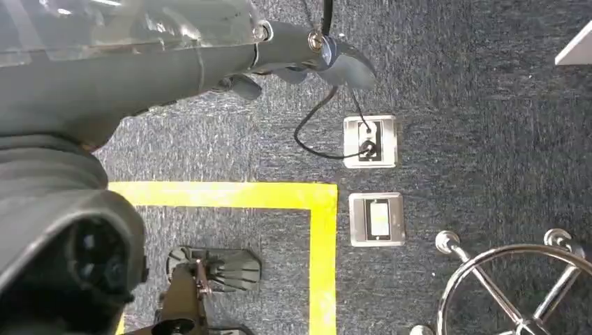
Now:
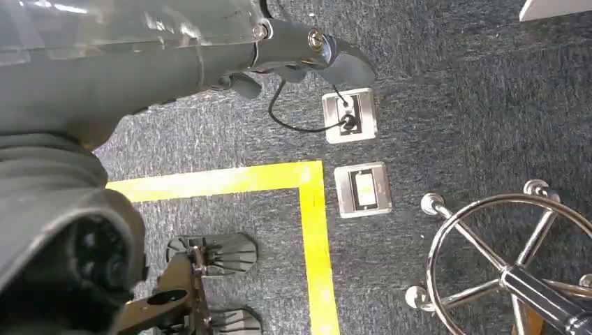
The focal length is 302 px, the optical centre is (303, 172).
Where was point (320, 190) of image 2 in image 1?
[332, 214]
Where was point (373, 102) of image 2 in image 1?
[395, 130]
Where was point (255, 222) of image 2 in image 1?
[262, 240]
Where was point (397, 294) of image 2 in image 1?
[401, 332]
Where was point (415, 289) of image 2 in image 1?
[420, 328]
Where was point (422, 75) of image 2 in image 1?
[449, 109]
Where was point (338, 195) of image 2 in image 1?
[350, 222]
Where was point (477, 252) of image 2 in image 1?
[489, 298]
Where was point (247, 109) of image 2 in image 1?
[265, 124]
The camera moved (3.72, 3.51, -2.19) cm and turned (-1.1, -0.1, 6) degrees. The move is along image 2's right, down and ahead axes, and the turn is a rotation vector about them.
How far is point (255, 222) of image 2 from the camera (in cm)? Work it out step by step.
Match in image 1: (262, 240)
Lens distortion: small
With the camera's turn undone = (262, 240) rotated by (1.1, 0.1, -6) degrees = (270, 238)
Disparity in y = 238 - 222 = 16 px
Pixels from centre = 238 - 172 = 66 px
Depth = (focal length × move down - pixels from centre × move ahead) / disparity = (302 × 3.51 - 66 × (-2.19)) / 16 = (1060.02 - (-144.54)) / 16 = 1204.56 / 16 = 75.3 cm
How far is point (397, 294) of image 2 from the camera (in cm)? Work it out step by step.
Match in image 1: (401, 332)
Lens distortion: small
With the camera's turn undone = (401, 332) rotated by (1.1, 0.1, -6) degrees = (416, 314)
Disparity in y = 314 - 294 = 20 px
Pixels from centre = 314 - 172 = 142 px
Depth = (focal length × move down - pixels from centre × move ahead) / disparity = (302 × 3.51 - 142 × (-2.19)) / 20 = (1060.02 - (-310.98)) / 20 = 1371 / 20 = 68.5 cm
